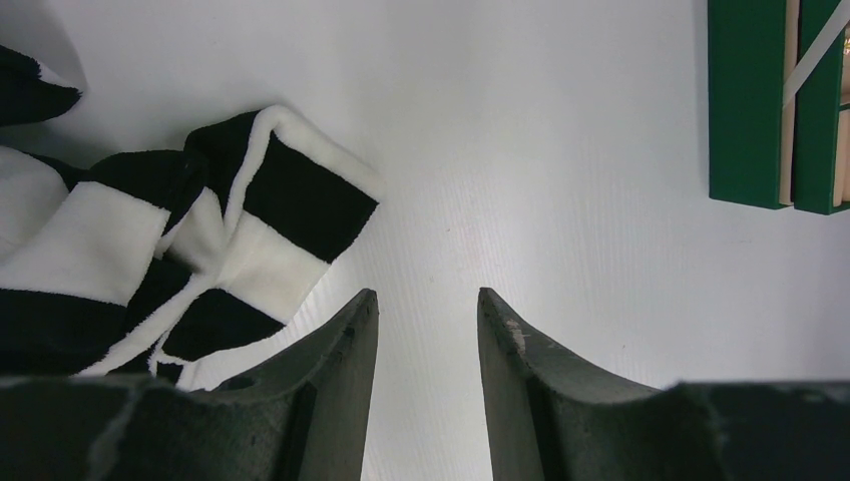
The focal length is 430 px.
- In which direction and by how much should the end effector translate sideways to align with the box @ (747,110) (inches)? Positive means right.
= 9.0
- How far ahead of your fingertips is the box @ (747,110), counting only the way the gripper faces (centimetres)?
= 18.5
